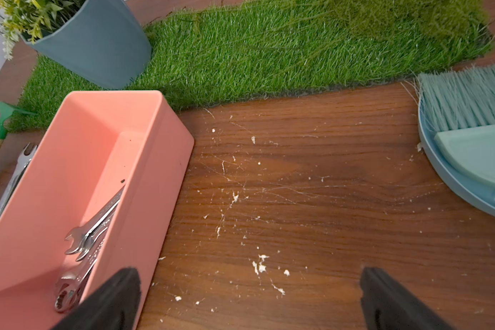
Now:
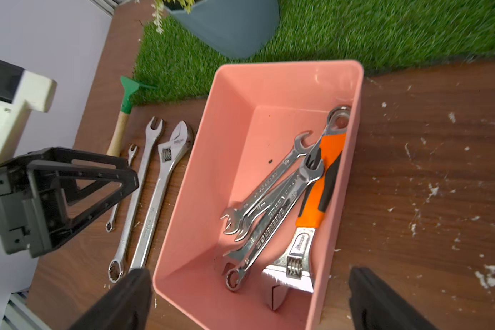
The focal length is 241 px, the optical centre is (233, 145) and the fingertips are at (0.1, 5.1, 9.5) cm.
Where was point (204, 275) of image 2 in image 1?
[37, 300]
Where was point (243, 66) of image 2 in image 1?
[88, 93]
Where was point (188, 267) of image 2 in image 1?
[12, 292]
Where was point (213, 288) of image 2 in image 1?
[43, 312]
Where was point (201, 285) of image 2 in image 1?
[27, 310]
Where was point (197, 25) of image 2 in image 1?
[55, 56]
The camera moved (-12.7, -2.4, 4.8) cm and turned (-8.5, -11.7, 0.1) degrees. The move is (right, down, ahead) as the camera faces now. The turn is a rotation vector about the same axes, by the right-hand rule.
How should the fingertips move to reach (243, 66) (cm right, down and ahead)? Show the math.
Same point in image 1: (88, 93)
Lens distortion: small
Without the rotation = (88, 93) rotated by (8.5, 11.7, -0.1) degrees = (144, 61)
Disparity in x = 144 - 243 = -99 px
Pixels from centre = 144 - 233 = -89 px
Depth = (focal length · move right - pixels from centre · move ahead) / disparity = (241 · (-12.7) - (-89) · 4.8) / (-99) = (-3060.7 - (-427.2)) / (-99) = -2633.5 / (-99) = 26.6 cm
Right of the camera ≈ 1.0 cm
Down from the camera ≈ -8.1 cm
From the fingertips = (right, down, depth) - fingertips = (1.0, -8.1, 26.6) - (0.1, 5.1, 9.5) = (0.9, -13.2, 17.1) cm
Is that point where the fingertips would close? no
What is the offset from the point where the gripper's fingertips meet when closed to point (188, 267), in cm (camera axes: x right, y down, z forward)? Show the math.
Same point in image 1: (12, 292)
Lens distortion: small
Without the rotation = (12, 292) rotated by (8.5, 11.7, -0.1) degrees = (100, 231)
Disparity in x = 100 - 188 = -88 px
Pixels from centre = 100 - 233 = -133 px
Depth = (focal length · move right - pixels from centre · move ahead) / disparity = (241 · (-12.7) - (-133) · 4.8) / (-88) = (-3060.7 - (-638.4)) / (-88) = -2422.3 / (-88) = 27.5 cm
Right of the camera ≈ -5.2 cm
Down from the camera ≈ 13.1 cm
From the fingertips = (right, down, depth) - fingertips = (-5.2, 13.1, 27.5) - (0.1, 5.1, 9.5) = (-5.3, 8.0, 18.0) cm
Is that point where the fingertips would close? no
